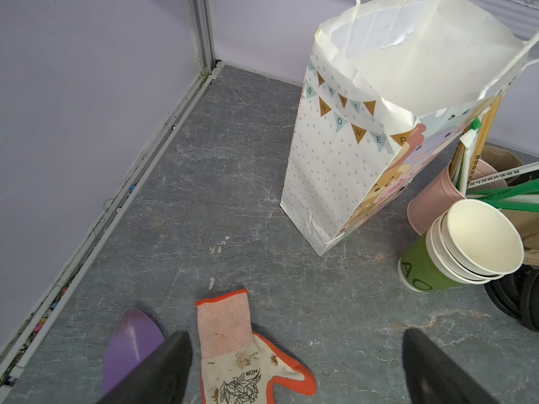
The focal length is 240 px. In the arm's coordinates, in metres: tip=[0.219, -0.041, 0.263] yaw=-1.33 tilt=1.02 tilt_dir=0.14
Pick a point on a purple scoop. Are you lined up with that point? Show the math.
Purple scoop: at (137, 337)
Going straight down, the gripper lands at: (260, 357)
Offset right in the image ≈ -0.152 m
Offset up in the image ≈ 0.020 m
Image right, in the arm's axes = (cos(yaw), sin(yaw)) = (cos(-1.33), sin(-1.33)) = (0.238, -0.971)
Image up, in the arm's axes = (-sin(yaw), cos(yaw)) = (0.971, 0.238)
Move = offset right · image right + offset up · image up = -0.152 · (0.238, -0.971) + 0.020 · (0.971, 0.238) = (-0.017, 0.152) m
Goal = tip + move = (0.219, -0.041) + (-0.017, 0.152) = (0.202, 0.111) m
Length of the move = √((-0.017)² + 0.152²) = 0.153 m
Lined up (within 0.02 m)? 0.153 ≥ 0.02, so no
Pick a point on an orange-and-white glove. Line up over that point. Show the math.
Orange-and-white glove: at (246, 364)
Going straight down, the gripper lands at: (260, 357)
Offset right in the image ≈ -0.016 m
Offset up in the image ≈ -0.006 m
Image right, in the arm's axes = (cos(yaw), sin(yaw)) = (cos(-1.33), sin(-1.33)) = (0.238, -0.971)
Image up, in the arm's axes = (-sin(yaw), cos(yaw)) = (0.971, 0.238)
Move = offset right · image right + offset up · image up = -0.016 · (0.238, -0.971) + (-0.006) · (0.971, 0.238) = (-0.010, 0.014) m
Goal = tip + move = (0.219, -0.041) + (-0.010, 0.014) = (0.209, -0.027) m
Length of the move = √((-0.010)² + 0.014²) = 0.017 m
Lined up before the move (within 0.02 m)? 0.017 < 0.02, so yes
